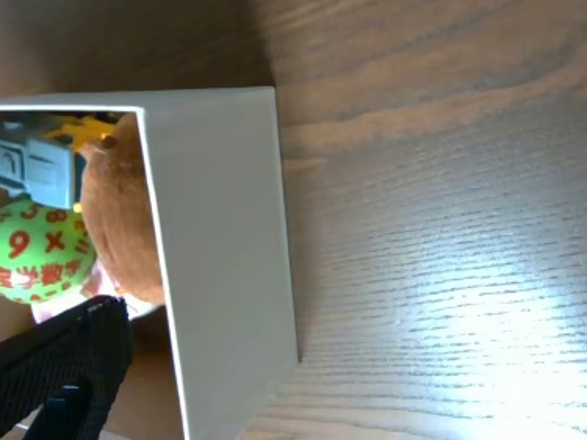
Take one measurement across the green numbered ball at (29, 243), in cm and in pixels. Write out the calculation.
Actual span ≈ 6.0 cm
Edge pixels: (13, 204), (51, 297)
Apparent span = sqrt((51 - 13)^2 + (297 - 204)^2) = 100 px
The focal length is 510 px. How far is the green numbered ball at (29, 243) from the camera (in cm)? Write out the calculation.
Distance from the camera = focal length * actual span / apparent span = 510 * 6.0 / 100 = 30.6 cm
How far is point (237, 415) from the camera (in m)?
0.271
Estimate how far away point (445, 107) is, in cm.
26.5
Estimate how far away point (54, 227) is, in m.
0.299
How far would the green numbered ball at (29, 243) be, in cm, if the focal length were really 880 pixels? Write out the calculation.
Distance from the camera = focal length * actual span / apparent span = 880 * 6.0 / 100 = 52.8 cm
